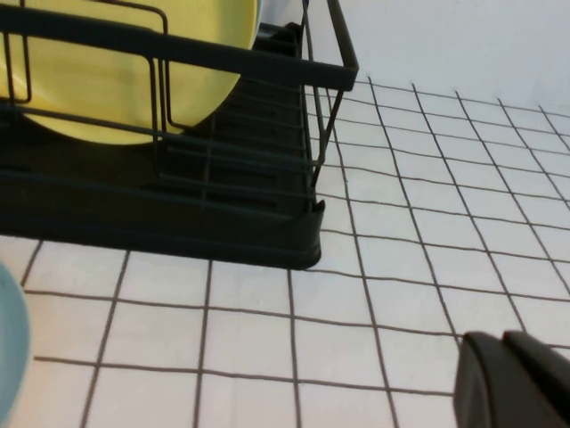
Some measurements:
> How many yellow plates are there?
One
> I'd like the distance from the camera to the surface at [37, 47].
11.8 inches
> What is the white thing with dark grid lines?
A table surface
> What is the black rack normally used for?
It is used for holding dishes while they dry.
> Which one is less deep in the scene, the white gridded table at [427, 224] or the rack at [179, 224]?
The rack
